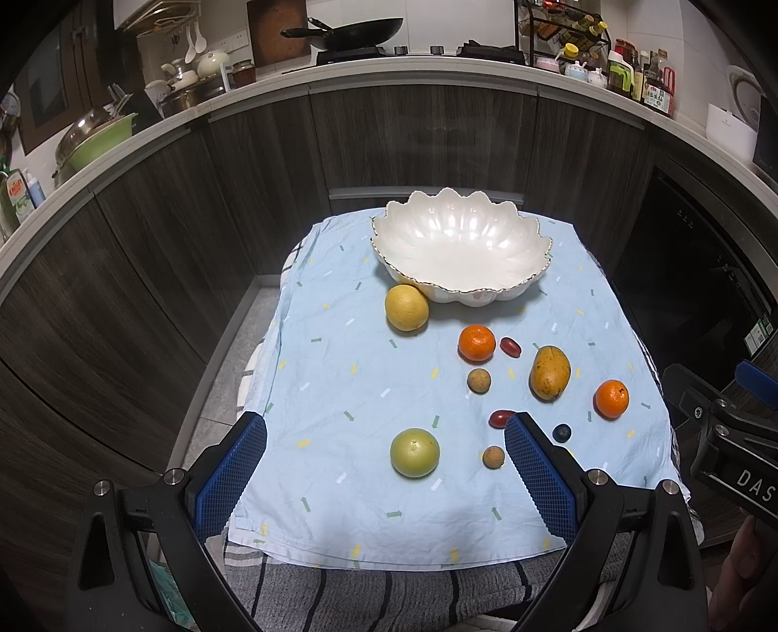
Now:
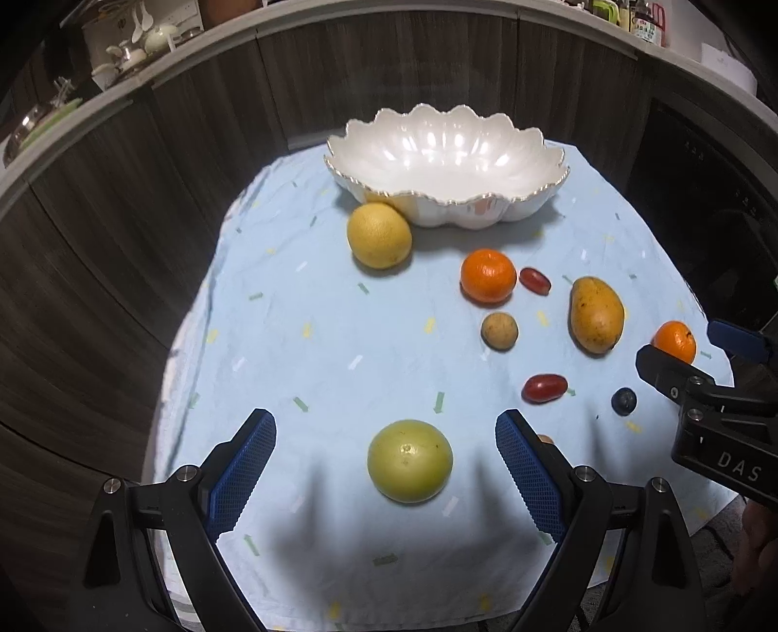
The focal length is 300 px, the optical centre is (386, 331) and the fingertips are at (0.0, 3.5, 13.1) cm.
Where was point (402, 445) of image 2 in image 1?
[412, 440]
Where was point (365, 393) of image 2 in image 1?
[390, 412]
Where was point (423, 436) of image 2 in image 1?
[424, 436]
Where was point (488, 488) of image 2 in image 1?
[460, 476]
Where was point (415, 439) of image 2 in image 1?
[419, 437]
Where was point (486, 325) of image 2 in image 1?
[470, 376]
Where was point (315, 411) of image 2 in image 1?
[358, 420]
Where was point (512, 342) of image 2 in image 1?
[486, 388]
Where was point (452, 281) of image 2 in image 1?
[453, 344]
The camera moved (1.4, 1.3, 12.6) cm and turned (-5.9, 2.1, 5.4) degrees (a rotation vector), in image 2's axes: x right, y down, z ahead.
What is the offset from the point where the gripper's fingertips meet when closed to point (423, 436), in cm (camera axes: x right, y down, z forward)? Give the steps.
In image 1: (424, 436)
Lens distortion: too large to triangulate
Estimated depth ≈ 14.7 cm
Right of the camera ≈ 1.9 cm
Down from the camera ≈ 5.4 cm
Offset = (right, down, depth) − fingertips = (1.9, 5.4, 14.7) − (0.0, 3.5, 13.1) = (1.9, 1.9, 1.6) cm
Between the fingers? no
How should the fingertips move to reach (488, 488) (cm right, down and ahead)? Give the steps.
In image 1: (460, 476)
Lens distortion: significant, but it mostly cancels in the depth
With the camera's turn undone = (460, 476) rotated by (5.9, -2.1, -5.4) degrees = (457, 432)
Shift in y = 432 − 488 = -56 px
Pixels from centre = 432 − 331 = 101 px
Depth = (focal length × move down − pixels from centre × move ahead) ÷ shift = (300 × 1.3 − 101 × 12.6) ÷ (-56) = (390 − 1272.6) ÷ (-56) = -882.6 ÷ (-56) = 15.8 cm
Right of the camera ≈ 6.2 cm
Down from the camera ≈ 9.7 cm
Offset = (right, down, depth) − fingertips = (6.2, 9.7, 15.8) − (0.0, 3.5, 13.1) = (6.2, 6.2, 2.7) cm
Between the fingers? no
